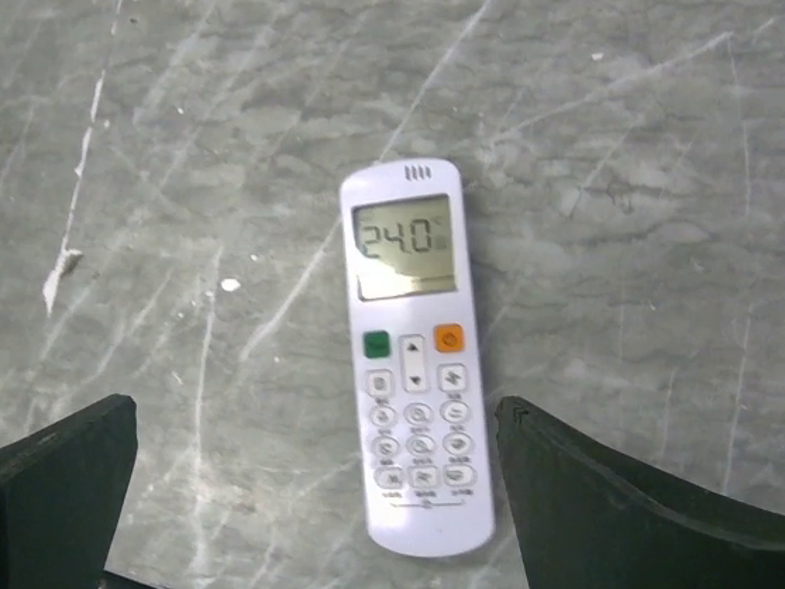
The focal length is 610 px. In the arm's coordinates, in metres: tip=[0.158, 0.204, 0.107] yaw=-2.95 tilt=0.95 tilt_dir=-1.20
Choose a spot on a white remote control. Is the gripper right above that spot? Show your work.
White remote control: at (415, 344)
Where the gripper would land: (374, 394)
Offset right in the picture ≈ 0.015 m
Offset up in the picture ≈ 0.019 m
Picture right, in the arm's axes = (cos(yaw), sin(yaw)) = (cos(-2.95), sin(-2.95)) = (-0.982, -0.190)
Picture up, in the arm's axes = (-sin(yaw), cos(yaw)) = (0.190, -0.982)
Move = offset right · picture right + offset up · picture up = 0.015 · (-0.982, -0.190) + 0.019 · (0.190, -0.982) = (-0.011, -0.022) m
Target = tip + move = (0.158, 0.204) + (-0.011, -0.022) = (0.147, 0.182) m
Distance to move = √((-0.011)² + (-0.022)²) = 0.025 m
Lined up (within 0.02 m)? 0.025 ≥ 0.02, so no
